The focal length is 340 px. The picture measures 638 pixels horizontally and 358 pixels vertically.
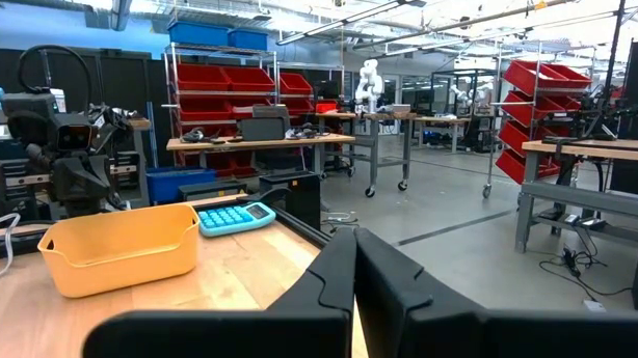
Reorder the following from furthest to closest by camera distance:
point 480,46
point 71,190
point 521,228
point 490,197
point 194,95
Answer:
point 480,46 → point 490,197 → point 194,95 → point 521,228 → point 71,190

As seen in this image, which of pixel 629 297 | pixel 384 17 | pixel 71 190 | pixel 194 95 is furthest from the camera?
pixel 384 17

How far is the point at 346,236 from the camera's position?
9.8 cm

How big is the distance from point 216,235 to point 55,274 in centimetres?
27.1

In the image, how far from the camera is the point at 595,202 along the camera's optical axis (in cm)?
219.5

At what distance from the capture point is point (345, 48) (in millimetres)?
5622

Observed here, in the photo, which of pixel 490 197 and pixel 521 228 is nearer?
pixel 521 228

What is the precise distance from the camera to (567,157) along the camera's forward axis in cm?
232.7

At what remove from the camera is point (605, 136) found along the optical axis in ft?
7.970

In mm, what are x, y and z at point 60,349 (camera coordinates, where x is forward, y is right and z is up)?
(361, -281, -185)

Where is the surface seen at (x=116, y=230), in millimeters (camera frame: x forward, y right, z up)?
(582, -352, -90)

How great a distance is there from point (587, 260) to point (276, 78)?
351.9 cm

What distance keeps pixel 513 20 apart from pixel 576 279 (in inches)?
179.01

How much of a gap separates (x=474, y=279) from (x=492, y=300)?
0.252 meters

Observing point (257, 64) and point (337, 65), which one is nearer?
point (257, 64)

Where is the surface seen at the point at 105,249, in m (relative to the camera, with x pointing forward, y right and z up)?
(0.578, -0.370, -0.122)

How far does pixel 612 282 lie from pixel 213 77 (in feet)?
12.304

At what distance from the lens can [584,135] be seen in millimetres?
2471

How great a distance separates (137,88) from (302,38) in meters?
2.680

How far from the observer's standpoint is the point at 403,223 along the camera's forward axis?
3237 mm

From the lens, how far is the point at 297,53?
216.78 inches

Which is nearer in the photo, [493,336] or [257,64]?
[493,336]

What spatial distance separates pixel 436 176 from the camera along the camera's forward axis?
5113 millimetres
